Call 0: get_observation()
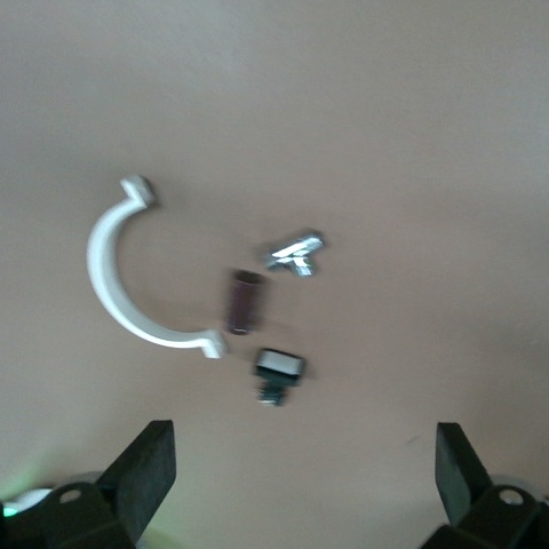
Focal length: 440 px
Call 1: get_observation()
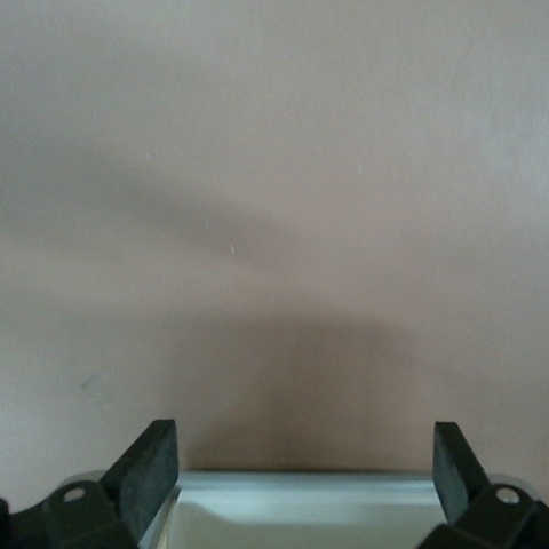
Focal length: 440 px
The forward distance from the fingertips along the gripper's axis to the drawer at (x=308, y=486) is two hundred nineteen millimetres.
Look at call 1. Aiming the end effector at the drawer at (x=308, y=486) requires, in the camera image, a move down.
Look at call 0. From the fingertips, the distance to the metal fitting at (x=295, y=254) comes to two hundred eighty-one millimetres.
